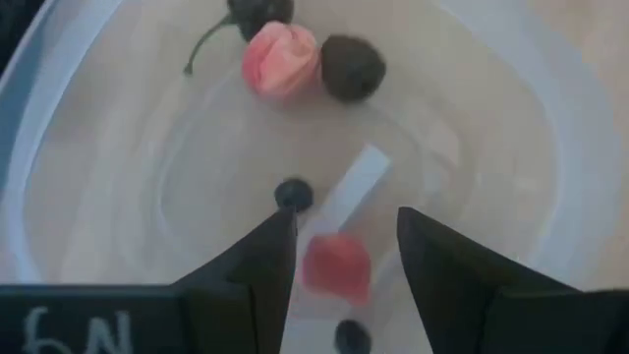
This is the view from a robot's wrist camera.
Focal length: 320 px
[request] Suppose the photo is turned upside down. Does the pink berry end up nearer the bottom than the white strip?
[reply] yes
[request] Reading the image from its top edge downward, does the white strip come before the pink berry?
[reply] no
